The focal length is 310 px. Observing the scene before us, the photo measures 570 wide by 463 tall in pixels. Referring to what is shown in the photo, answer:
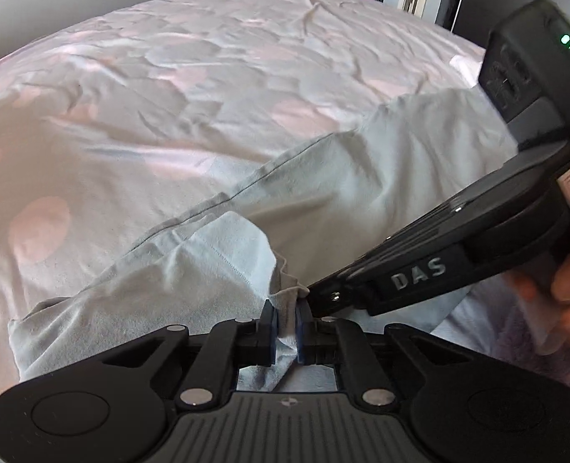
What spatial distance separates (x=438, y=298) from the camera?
0.666 ft

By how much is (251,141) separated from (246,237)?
142 millimetres

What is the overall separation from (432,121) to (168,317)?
329mm

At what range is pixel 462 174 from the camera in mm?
282

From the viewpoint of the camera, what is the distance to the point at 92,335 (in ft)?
0.427

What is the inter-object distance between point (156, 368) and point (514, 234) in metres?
0.103

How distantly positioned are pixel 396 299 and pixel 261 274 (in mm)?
83

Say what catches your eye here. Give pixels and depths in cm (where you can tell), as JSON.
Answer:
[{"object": "pale blue garment", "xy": [349, 179], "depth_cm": 25.5}, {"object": "bed", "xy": [161, 79], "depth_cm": 36.7}, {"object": "fuzzy pink fabric", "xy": [536, 354]}]

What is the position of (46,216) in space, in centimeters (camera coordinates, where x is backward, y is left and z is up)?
(-21.8, 21.3, 1.4)

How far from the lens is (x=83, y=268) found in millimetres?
198

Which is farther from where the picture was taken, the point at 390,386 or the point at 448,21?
the point at 448,21

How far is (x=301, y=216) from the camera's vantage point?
0.235 m

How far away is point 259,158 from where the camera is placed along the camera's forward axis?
278 mm

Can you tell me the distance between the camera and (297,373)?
0.543 ft

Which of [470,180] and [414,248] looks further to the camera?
[470,180]

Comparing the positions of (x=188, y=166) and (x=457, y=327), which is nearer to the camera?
(x=457, y=327)

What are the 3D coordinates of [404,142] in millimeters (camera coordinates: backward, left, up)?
(-283, -118, 89)

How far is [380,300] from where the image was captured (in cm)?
11.6
